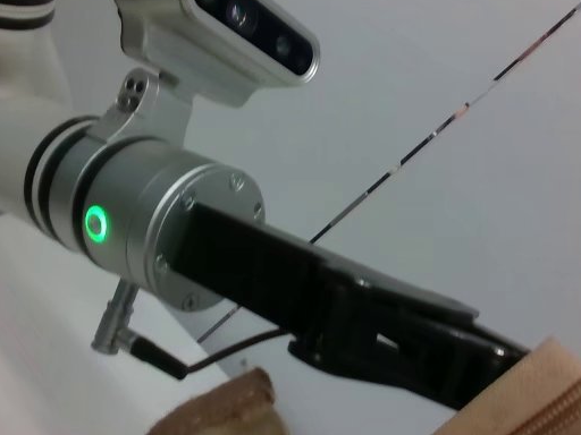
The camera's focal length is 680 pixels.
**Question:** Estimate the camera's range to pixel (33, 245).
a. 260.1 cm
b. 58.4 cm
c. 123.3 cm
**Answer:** b

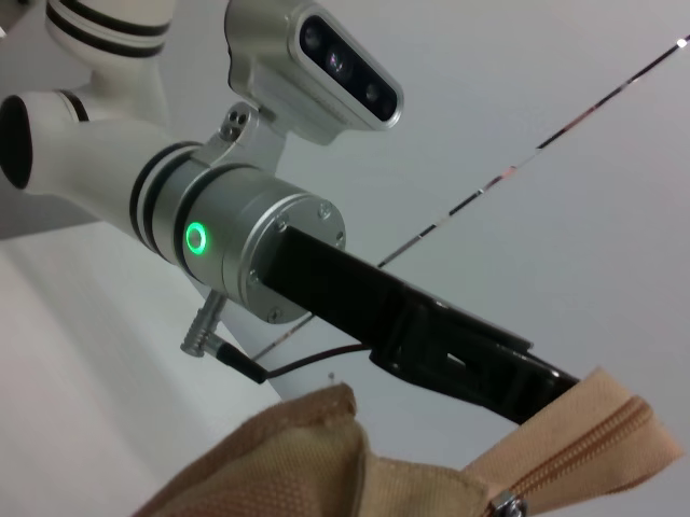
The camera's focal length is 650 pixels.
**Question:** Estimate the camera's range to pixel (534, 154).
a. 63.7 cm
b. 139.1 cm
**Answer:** a

